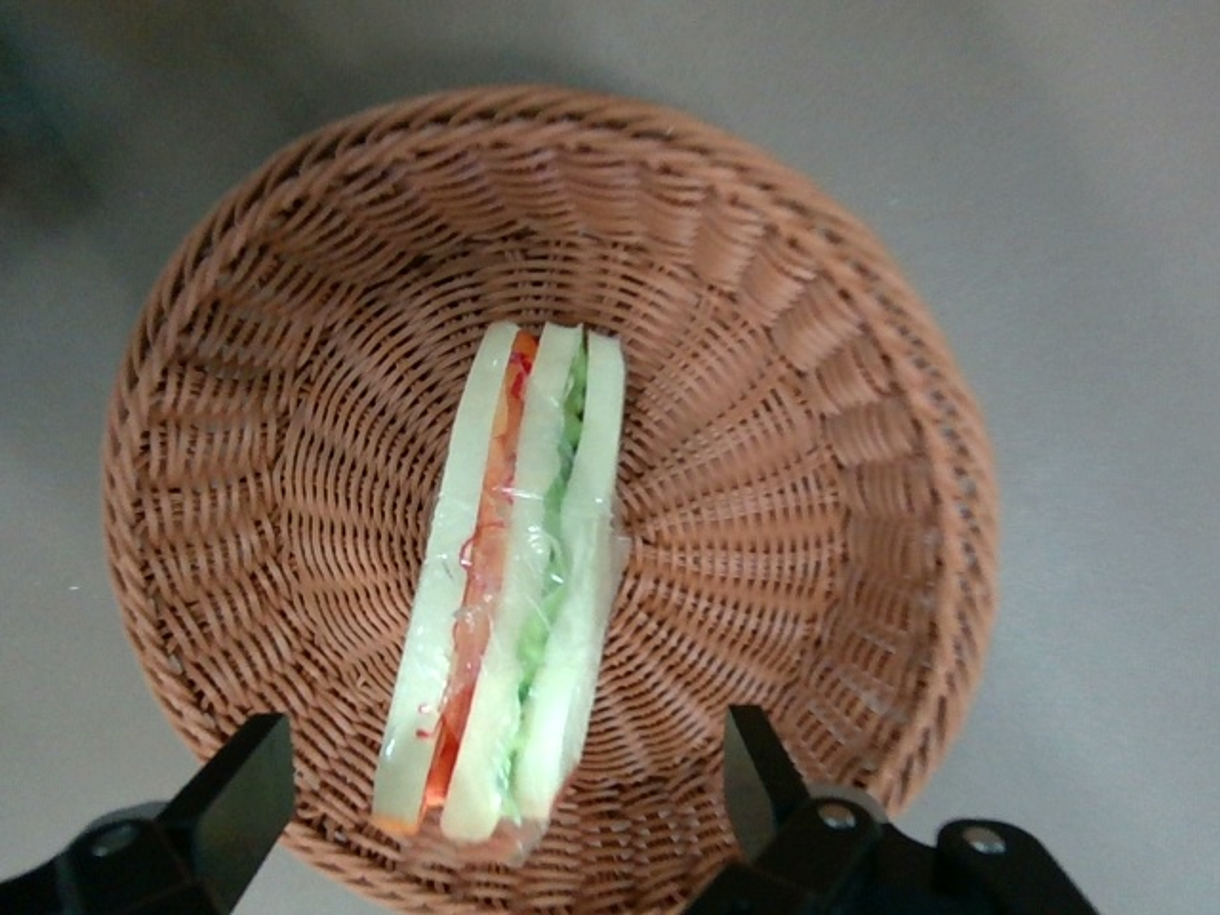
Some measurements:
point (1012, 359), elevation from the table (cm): 0.0
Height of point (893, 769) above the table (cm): 6.0
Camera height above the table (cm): 27.4
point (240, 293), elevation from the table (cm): 4.4
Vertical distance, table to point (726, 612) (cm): 1.9
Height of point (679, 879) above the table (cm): 4.7
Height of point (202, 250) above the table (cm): 5.3
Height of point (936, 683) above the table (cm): 6.1
